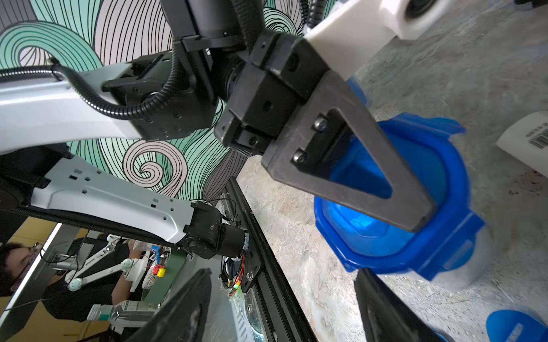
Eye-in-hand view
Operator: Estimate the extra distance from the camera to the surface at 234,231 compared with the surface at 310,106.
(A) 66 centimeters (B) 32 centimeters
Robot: (B) 32 centimeters
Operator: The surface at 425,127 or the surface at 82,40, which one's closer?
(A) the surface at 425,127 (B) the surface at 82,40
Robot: (A) the surface at 425,127
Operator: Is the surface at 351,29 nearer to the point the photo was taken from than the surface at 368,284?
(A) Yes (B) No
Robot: (B) No
